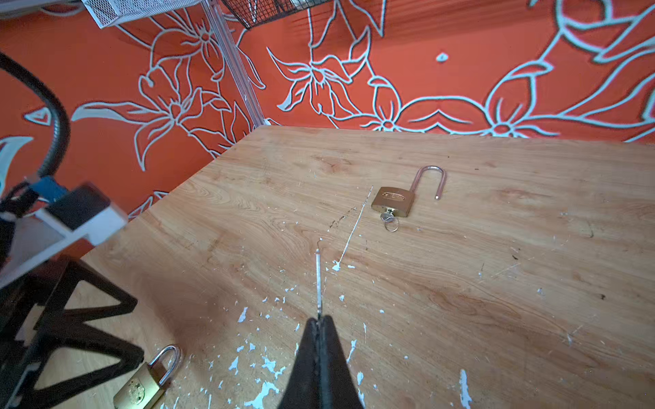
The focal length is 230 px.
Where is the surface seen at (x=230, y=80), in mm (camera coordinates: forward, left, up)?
(782, 304, 373)

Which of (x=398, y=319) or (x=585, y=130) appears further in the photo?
(x=585, y=130)

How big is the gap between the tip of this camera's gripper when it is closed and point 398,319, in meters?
0.20

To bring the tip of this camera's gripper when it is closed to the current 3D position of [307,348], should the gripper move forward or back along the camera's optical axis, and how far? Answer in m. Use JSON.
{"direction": "back", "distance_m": 0.020}

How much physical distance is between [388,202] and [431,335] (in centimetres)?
18.3

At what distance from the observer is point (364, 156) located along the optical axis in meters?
0.51

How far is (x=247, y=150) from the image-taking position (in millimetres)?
720

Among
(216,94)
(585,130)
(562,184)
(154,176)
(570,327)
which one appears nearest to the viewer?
(570,327)

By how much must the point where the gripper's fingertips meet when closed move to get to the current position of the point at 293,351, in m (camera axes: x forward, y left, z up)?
(0.167, 0.029, -0.114)

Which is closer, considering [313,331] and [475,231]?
[313,331]

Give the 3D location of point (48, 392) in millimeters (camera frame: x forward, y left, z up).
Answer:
(167, 197, -134)

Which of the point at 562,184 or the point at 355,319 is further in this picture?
the point at 562,184

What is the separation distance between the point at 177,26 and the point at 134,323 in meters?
0.70

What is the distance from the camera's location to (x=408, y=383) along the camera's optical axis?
0.701 feet

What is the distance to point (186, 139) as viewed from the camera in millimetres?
712

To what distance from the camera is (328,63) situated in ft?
1.93

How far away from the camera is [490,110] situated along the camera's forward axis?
445 mm

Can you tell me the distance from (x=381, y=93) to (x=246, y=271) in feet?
1.55

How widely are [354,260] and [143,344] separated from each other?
0.32 m

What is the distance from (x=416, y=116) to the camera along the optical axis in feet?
1.75

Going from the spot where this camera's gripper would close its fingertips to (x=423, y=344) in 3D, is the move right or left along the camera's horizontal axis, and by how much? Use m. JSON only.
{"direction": "right", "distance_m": 0.107}

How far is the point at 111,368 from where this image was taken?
7.56 inches

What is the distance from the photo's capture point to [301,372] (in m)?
0.07

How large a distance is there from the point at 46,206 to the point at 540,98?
660 mm

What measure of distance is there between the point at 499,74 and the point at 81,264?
2.154 ft

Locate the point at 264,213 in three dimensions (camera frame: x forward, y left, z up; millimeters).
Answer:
(463, 111, -30)

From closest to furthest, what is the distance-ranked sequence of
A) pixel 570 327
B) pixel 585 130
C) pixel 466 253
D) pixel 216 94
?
1. pixel 570 327
2. pixel 466 253
3. pixel 585 130
4. pixel 216 94
